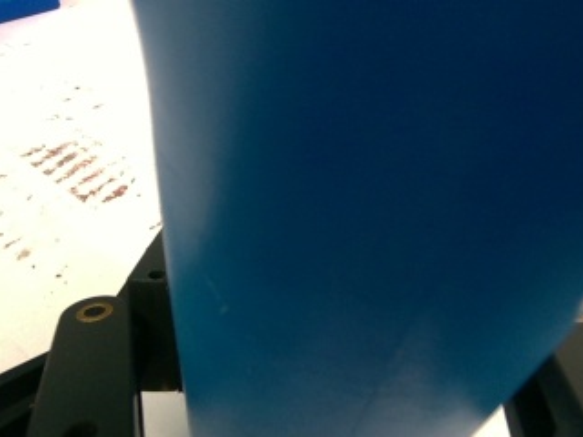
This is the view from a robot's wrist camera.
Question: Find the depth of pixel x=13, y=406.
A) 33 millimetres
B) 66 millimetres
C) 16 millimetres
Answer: B

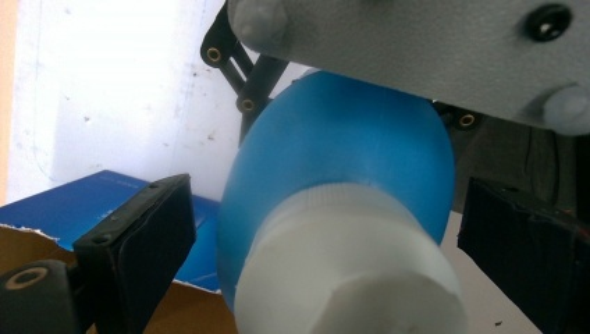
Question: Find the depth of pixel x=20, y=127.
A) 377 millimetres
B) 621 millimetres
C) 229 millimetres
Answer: A

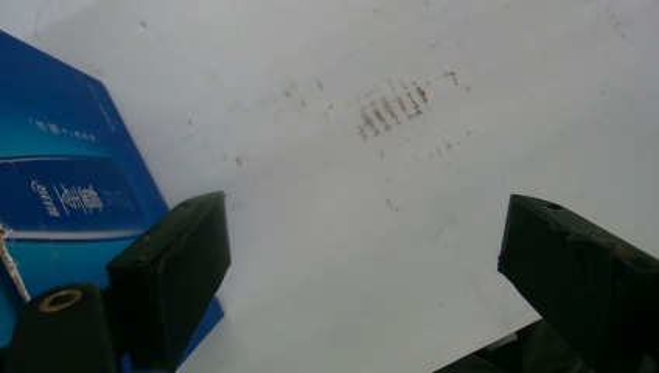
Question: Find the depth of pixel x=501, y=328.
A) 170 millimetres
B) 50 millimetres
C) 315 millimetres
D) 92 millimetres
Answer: C

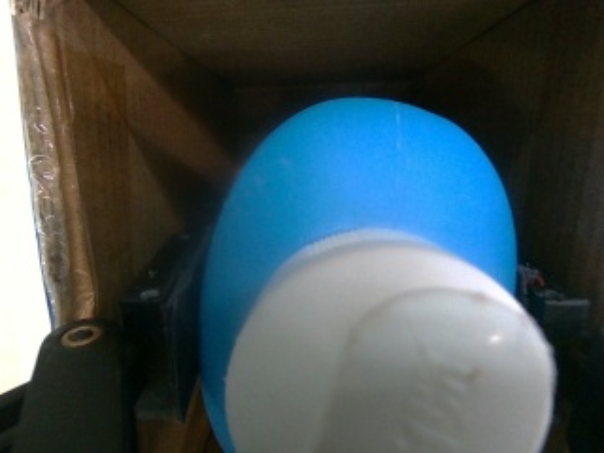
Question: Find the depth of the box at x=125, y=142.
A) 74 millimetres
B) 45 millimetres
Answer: A

